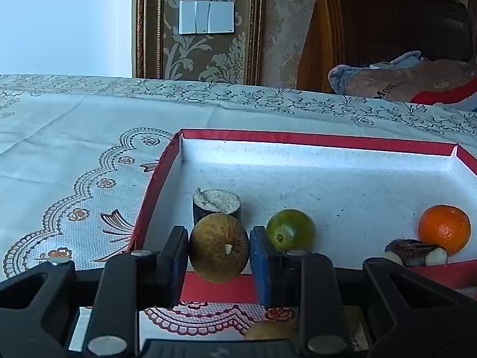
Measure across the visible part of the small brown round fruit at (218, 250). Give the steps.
Physical size ~ 2.7 cm
Opposite edges: (218, 213), (218, 282)
Size in pixels = 282 - 213 = 69 px
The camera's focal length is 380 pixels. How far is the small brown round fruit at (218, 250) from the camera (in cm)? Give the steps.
Distance = focal length * physical size / size in pixels = 380 * 2.7 / 69 = 14.9 cm
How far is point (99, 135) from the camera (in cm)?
43.0
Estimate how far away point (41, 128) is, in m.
0.44
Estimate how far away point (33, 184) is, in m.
0.32
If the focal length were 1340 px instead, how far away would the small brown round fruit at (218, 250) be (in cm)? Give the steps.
Distance = focal length * physical size / size in pixels = 1340 * 2.7 / 69 = 52.4 cm
